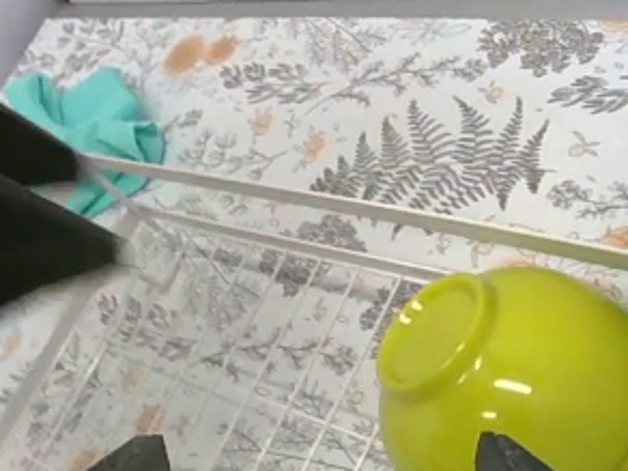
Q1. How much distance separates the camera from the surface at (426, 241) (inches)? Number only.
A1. 19.2

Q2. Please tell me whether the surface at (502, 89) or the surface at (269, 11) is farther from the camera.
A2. surface at (269, 11)

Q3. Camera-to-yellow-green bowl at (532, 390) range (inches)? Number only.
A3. 10.9

